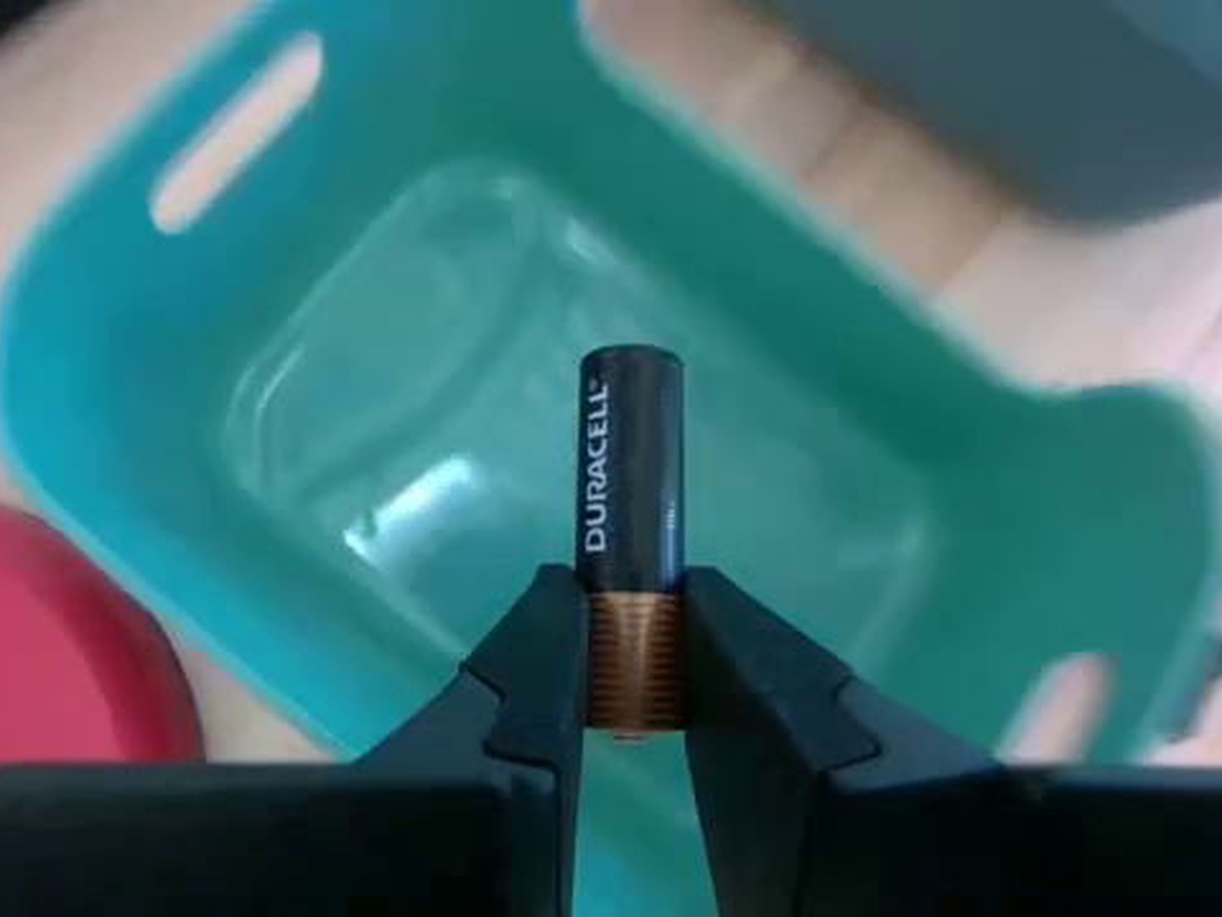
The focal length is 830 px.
Operator: What is the longest measurement of the black-and-copper cylindrical battery at [630, 495]? Roughly is fine. Tell me briefly.
Robot: The longest visible dimension of the black-and-copper cylindrical battery at [630, 495] is 0.05 m.
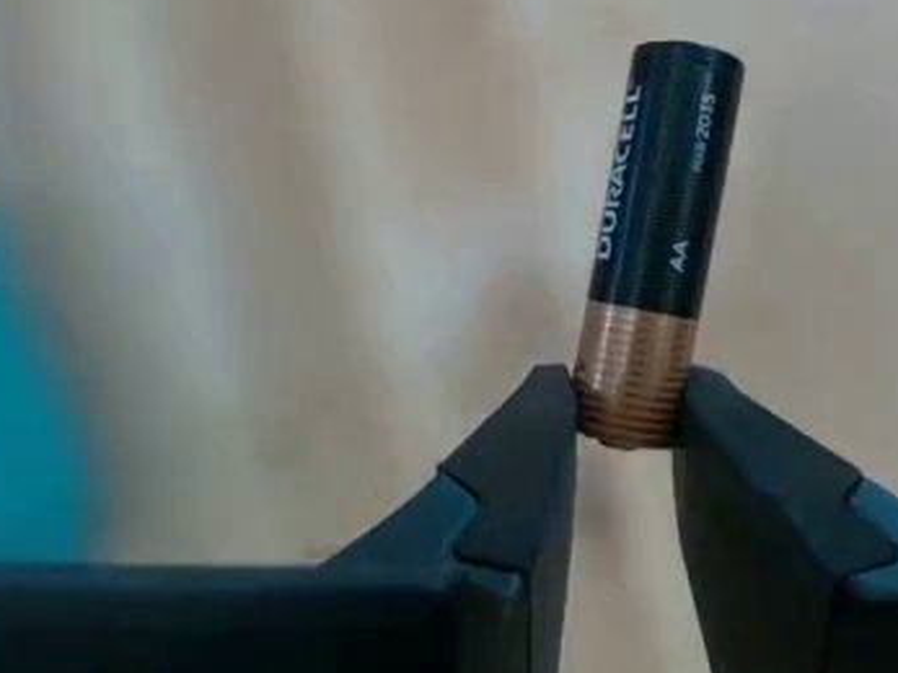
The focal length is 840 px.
Operator: What is the longest measurement of the battery at [674, 143]? Roughly is fine. Tell me briefly.
Robot: The longest visible dimension of the battery at [674, 143] is 0.05 m.
